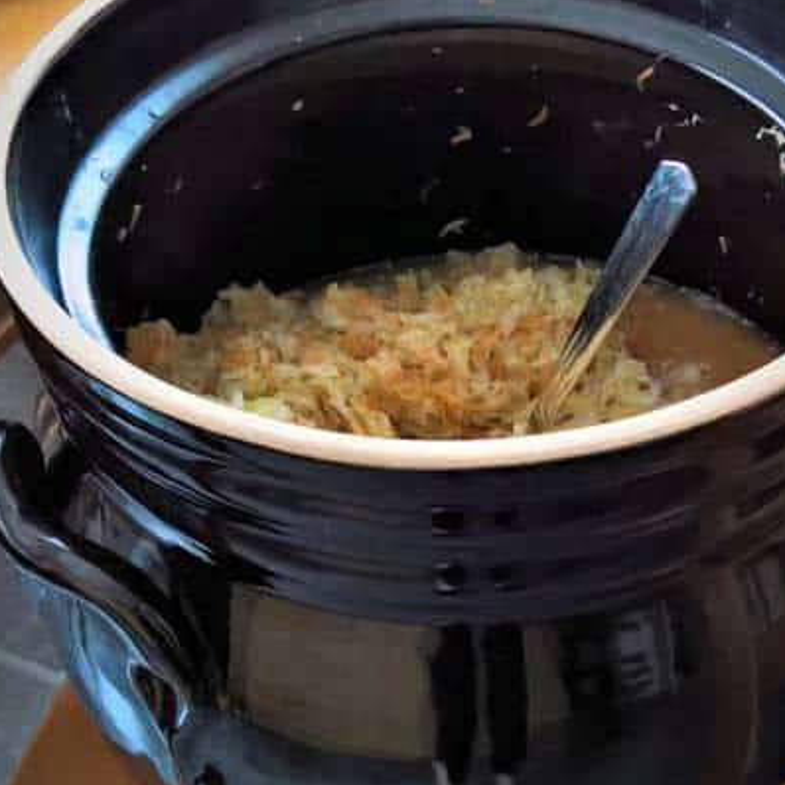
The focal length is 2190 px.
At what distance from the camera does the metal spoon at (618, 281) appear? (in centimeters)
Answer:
That's 73.8 centimeters.
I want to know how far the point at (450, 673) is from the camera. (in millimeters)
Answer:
Maybe 610 millimeters.
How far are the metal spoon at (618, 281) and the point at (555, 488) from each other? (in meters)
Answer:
My estimate is 0.191 meters.
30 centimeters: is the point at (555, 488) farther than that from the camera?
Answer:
yes
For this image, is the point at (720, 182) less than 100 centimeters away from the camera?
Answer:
yes
